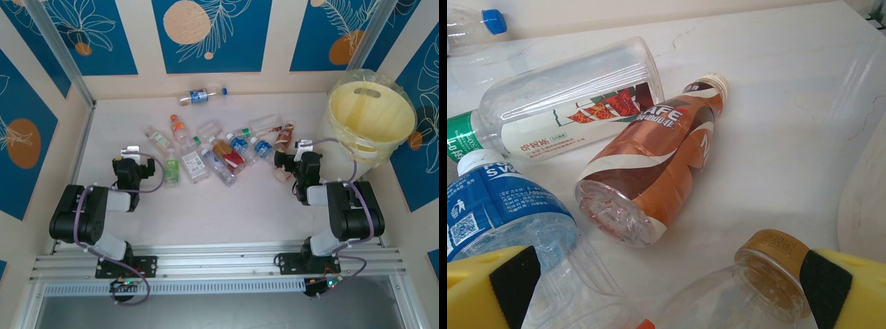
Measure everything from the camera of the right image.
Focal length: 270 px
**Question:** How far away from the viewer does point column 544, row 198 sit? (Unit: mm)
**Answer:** That's 150 mm.

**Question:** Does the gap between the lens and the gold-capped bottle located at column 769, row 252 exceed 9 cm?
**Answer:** Yes

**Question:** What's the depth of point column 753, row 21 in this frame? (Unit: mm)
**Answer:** Estimated at 361 mm.

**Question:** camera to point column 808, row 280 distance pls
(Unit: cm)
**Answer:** About 9.0 cm.

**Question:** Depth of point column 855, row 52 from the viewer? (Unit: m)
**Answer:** I'd estimate 0.290 m.

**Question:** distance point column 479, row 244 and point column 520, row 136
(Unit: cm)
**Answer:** Estimated: 9.8 cm.

